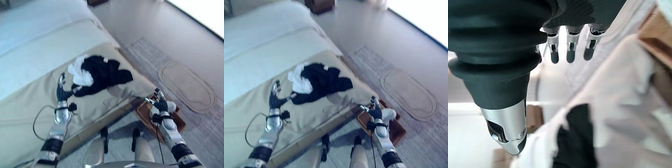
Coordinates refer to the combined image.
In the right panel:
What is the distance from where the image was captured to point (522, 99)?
64 millimetres

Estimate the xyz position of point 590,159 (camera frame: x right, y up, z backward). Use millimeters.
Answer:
(103, -209, -323)

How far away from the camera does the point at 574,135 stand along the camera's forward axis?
38.6cm

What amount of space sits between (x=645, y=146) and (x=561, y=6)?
388 mm

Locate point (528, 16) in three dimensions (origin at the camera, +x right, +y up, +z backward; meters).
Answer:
(-0.012, 0.032, -0.048)

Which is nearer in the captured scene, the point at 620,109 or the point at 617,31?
the point at 620,109

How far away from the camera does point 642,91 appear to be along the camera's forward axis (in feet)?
1.208

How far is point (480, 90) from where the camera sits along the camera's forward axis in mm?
49

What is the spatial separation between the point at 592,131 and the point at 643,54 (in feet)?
1.120

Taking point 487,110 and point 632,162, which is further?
point 632,162

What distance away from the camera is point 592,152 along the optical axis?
33.4cm

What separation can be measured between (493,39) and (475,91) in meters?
0.026

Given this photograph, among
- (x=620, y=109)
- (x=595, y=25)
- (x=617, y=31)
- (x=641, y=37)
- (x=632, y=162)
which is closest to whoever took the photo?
(x=595, y=25)

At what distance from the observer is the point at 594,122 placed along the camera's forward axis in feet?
1.184

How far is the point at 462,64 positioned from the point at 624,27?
907 mm

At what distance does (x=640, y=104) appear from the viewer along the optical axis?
356 millimetres

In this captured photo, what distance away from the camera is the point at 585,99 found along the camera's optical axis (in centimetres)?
42.3
